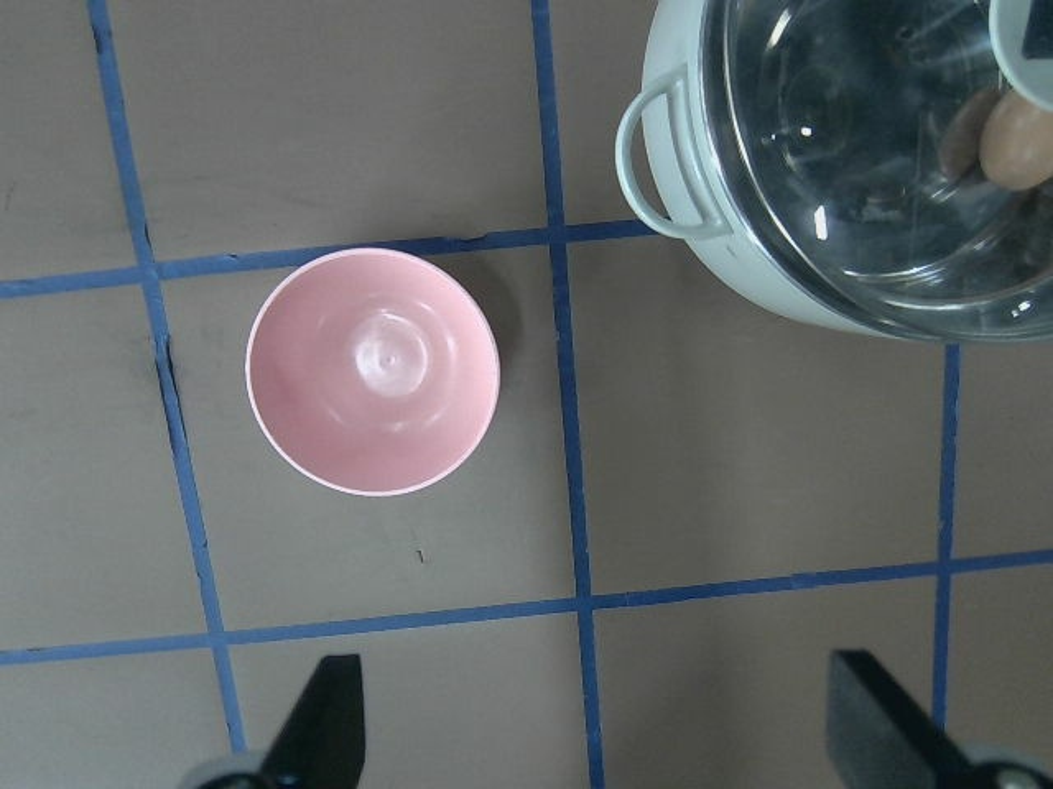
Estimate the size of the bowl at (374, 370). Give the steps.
True size ≈ 13.3 cm
Edges: (245, 372), (499, 372)
Apparent size = 499 − 245 = 254 px
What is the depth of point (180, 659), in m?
0.498
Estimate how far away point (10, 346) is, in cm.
44.9
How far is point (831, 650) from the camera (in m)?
0.511
